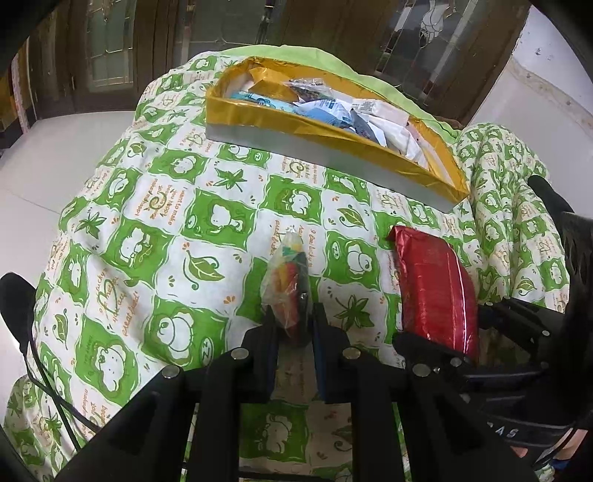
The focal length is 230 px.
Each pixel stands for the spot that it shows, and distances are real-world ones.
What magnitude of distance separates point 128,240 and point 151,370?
0.08 meters

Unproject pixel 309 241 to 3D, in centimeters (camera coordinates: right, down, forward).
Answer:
(0.9, -0.5, 15.4)

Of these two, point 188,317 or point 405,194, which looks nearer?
point 188,317

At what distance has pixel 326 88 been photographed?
8.36 inches

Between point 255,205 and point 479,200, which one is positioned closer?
point 255,205

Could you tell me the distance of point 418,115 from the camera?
13.97 inches

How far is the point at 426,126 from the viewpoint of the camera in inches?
11.26

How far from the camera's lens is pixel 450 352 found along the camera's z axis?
0.10 metres

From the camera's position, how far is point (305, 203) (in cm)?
17.0

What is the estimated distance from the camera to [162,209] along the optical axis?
0.433 feet

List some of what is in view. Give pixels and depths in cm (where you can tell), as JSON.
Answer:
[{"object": "quilt", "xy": [178, 230], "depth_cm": 12.9}, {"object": "black cable", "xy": [42, 370]}, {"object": "gold-rimmed tray", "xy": [297, 126], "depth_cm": 16.2}]

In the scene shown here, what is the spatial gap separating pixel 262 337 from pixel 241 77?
302 mm

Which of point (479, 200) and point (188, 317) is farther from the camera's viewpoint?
point (479, 200)

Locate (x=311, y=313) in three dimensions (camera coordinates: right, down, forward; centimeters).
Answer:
(0.7, 2.9, 10.1)

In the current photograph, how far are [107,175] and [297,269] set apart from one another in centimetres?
17.9

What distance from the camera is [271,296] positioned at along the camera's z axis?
0.10 metres

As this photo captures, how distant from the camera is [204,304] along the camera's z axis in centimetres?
11.4

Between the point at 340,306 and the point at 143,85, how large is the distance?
1448 mm
